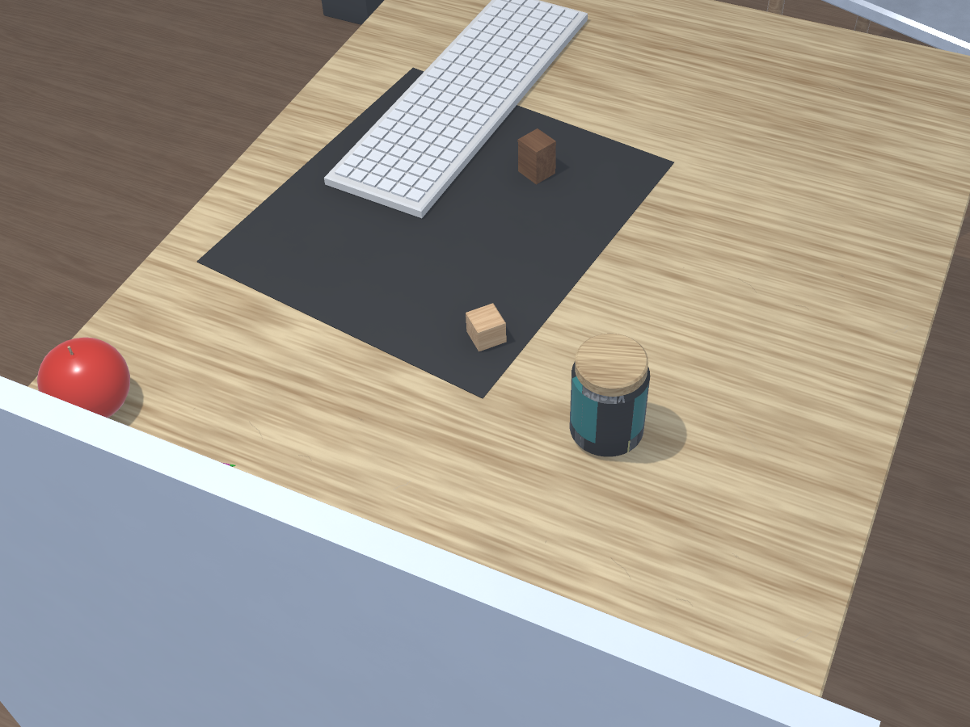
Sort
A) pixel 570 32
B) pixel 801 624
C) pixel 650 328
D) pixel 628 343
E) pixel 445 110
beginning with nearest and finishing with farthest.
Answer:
pixel 801 624
pixel 628 343
pixel 650 328
pixel 445 110
pixel 570 32

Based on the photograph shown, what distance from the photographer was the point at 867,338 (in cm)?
116.6

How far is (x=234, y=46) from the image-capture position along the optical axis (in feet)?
8.86

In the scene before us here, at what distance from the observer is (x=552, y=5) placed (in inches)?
60.91

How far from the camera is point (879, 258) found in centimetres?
123.9

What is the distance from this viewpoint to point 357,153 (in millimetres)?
1353

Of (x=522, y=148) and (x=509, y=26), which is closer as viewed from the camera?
(x=522, y=148)

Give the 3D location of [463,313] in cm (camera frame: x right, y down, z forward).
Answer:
(-2.2, -5.2, 120.5)

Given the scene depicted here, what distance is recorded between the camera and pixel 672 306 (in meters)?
1.20

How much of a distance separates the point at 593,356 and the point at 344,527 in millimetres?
441

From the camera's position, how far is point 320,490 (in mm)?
1067

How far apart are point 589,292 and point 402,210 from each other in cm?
24.0

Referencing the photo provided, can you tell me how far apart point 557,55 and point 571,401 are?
2.006ft

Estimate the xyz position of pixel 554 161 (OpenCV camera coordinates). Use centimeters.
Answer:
(8.0, -23.1, 133.1)

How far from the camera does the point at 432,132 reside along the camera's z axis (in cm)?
137.6

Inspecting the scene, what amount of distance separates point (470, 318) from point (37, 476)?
1.664ft

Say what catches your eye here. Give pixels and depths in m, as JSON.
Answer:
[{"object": "block", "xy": [537, 156], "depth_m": 1.303}, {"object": "jar", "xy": [609, 394], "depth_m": 1.009}]

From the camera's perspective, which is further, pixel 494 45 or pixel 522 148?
pixel 494 45
